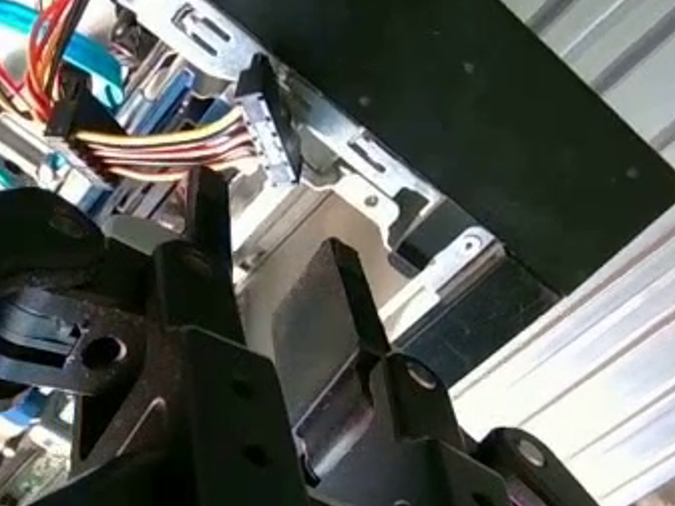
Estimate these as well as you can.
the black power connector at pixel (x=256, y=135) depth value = 163 millimeters.
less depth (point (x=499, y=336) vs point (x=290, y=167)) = Point (x=290, y=167).
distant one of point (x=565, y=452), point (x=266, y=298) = Point (x=565, y=452).
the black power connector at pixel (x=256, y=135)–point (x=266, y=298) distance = 196 millimeters.
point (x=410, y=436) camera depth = 111 millimeters.
